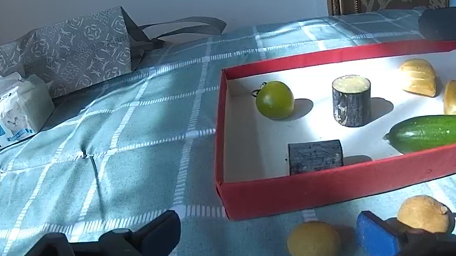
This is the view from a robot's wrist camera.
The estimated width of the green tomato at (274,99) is 3 cm.
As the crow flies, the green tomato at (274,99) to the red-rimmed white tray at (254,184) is 11 cm.
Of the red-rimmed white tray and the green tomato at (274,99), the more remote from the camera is the green tomato.
